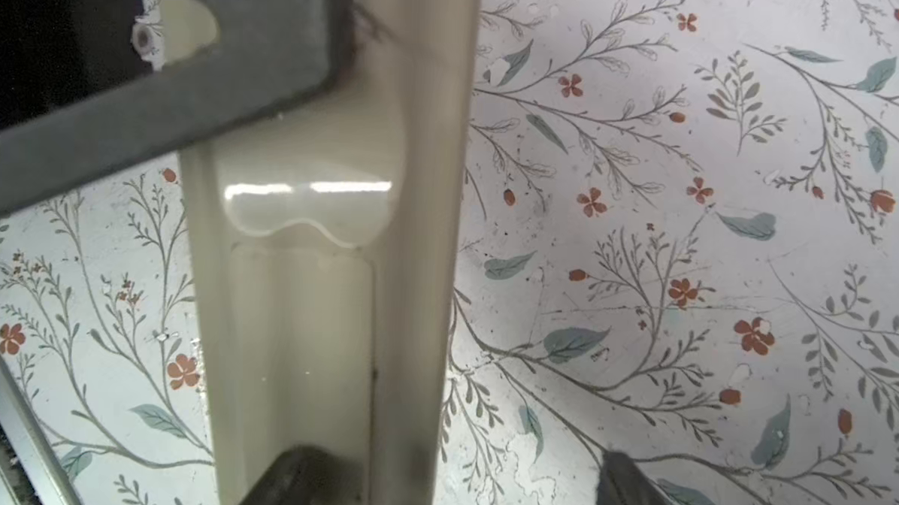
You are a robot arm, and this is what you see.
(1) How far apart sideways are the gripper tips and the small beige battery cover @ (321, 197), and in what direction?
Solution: 20 mm to the left
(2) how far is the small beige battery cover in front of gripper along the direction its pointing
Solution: 9 mm
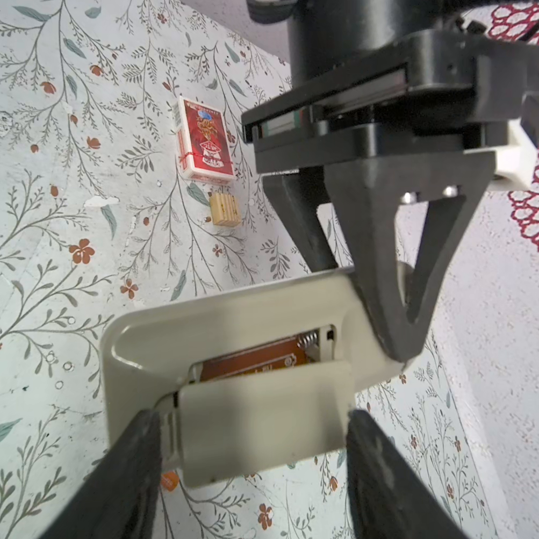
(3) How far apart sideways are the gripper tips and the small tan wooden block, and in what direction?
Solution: 28 mm to the left
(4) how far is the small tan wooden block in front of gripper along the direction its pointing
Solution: 295 mm
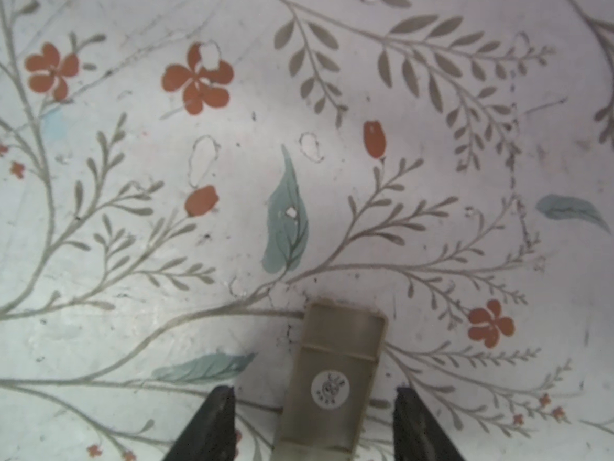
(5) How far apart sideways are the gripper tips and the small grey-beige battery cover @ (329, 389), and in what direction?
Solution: 6 mm to the right
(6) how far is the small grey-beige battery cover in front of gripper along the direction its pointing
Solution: 8 mm
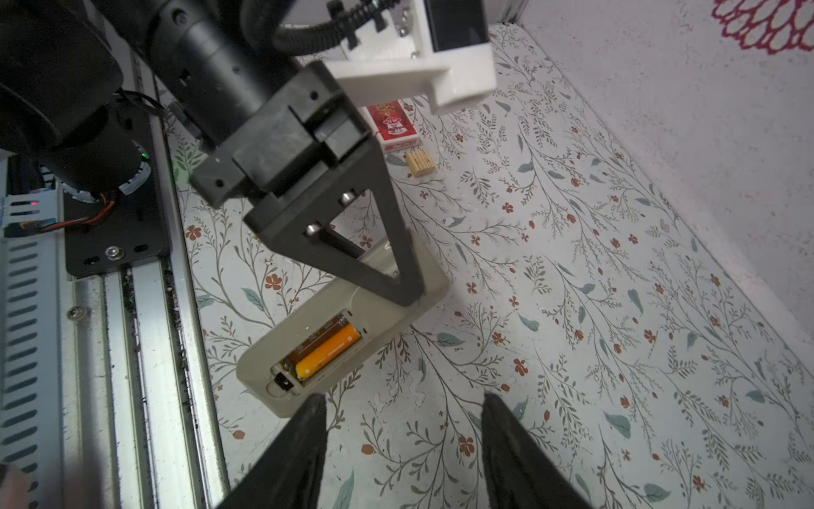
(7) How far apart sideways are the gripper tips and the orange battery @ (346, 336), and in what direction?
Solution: 31 mm to the left
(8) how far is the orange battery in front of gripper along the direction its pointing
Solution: 63 mm
